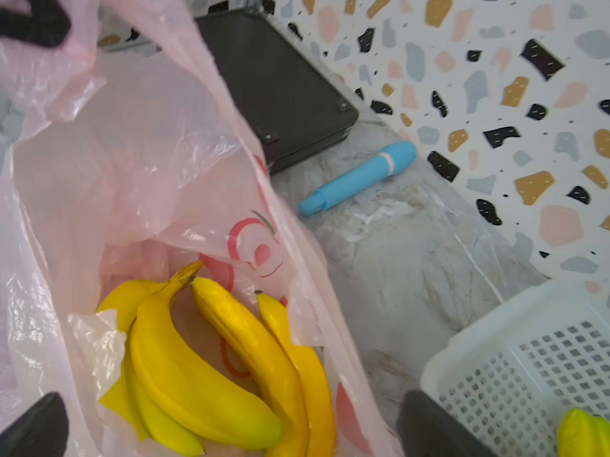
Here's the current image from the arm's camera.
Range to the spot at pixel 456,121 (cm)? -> 61.1 cm
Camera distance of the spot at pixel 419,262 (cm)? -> 53.0 cm
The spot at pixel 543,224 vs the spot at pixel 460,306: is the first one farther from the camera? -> yes
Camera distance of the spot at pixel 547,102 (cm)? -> 53.1 cm
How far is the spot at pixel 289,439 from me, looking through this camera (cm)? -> 30.5 cm
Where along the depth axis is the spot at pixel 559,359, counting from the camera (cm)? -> 47.0 cm
